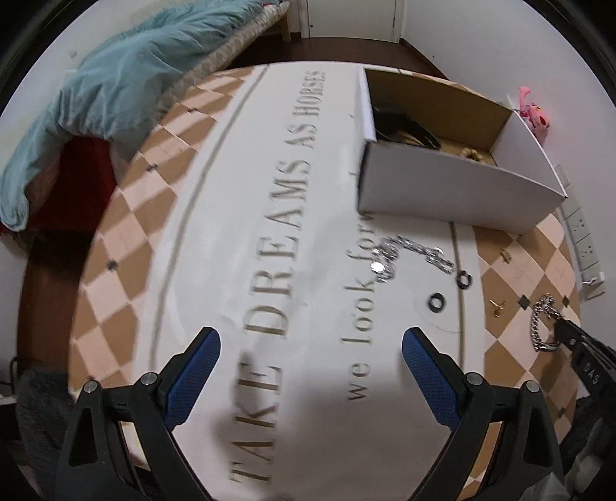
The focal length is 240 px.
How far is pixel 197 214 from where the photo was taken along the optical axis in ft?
0.610

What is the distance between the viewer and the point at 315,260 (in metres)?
0.165

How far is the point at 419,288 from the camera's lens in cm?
15.3

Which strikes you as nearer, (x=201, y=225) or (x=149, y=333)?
(x=149, y=333)

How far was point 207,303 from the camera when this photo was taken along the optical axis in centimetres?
15.6

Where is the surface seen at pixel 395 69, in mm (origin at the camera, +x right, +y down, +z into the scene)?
(148, -330, 286)

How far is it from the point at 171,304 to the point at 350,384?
0.462 feet

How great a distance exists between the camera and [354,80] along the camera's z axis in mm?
266

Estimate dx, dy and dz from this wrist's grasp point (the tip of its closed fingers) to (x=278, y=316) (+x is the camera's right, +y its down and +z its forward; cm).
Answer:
(-2.0, 0.1, 2.1)

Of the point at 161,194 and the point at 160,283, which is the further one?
the point at 161,194

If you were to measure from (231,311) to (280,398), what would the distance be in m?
0.067

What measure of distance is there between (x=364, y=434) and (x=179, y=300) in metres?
0.161

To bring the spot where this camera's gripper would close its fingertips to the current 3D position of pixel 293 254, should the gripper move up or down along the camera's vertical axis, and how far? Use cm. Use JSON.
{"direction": "up", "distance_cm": 4.0}

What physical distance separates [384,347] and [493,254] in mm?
127

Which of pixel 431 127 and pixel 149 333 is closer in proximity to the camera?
pixel 149 333

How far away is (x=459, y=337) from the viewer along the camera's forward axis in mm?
137

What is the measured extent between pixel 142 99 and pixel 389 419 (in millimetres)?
493

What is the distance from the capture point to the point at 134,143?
263mm

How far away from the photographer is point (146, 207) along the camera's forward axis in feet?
0.639

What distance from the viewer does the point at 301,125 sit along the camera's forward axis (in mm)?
223

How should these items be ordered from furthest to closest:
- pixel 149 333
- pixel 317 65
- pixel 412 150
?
1. pixel 317 65
2. pixel 149 333
3. pixel 412 150

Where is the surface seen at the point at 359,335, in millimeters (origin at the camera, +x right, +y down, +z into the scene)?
(32, 47, 144)

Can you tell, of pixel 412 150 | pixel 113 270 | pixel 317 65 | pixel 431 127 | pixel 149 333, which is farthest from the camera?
pixel 317 65

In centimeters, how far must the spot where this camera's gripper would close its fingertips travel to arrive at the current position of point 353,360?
4.0

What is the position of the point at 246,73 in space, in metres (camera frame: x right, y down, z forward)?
(-0.109, -0.323, 0.297)

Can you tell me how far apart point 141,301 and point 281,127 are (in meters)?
0.218

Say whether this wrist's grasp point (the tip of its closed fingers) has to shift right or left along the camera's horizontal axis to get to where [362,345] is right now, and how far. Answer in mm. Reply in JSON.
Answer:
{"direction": "right", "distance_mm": 34}
